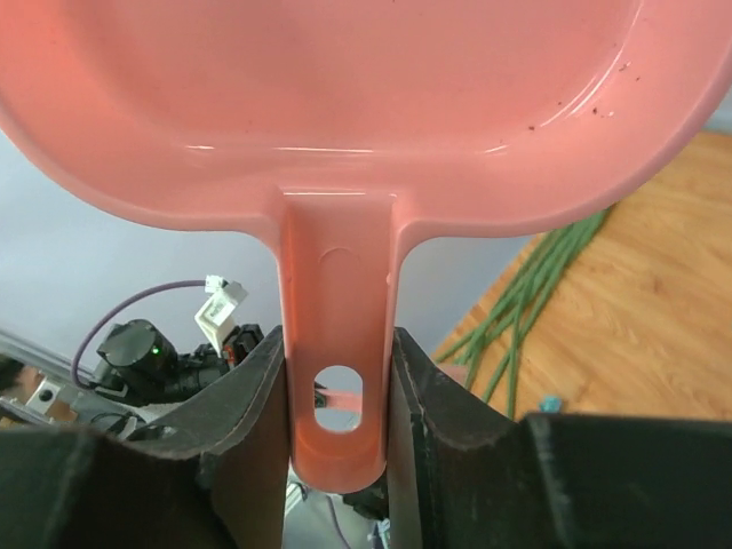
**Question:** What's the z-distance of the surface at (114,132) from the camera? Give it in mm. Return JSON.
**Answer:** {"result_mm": 104}

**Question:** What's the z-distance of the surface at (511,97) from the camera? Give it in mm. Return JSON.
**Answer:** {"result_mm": 112}

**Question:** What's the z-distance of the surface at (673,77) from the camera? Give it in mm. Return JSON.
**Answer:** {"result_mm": 93}

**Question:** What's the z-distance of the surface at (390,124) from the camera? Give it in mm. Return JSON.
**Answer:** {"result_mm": 115}

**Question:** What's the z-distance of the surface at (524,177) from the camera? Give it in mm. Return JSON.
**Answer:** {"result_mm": 108}

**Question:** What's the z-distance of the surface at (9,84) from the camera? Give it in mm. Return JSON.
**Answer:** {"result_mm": 87}

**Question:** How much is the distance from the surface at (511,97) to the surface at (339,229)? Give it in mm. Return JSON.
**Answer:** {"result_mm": 49}

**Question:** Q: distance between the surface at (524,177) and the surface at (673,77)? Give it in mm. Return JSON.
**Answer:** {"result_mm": 31}

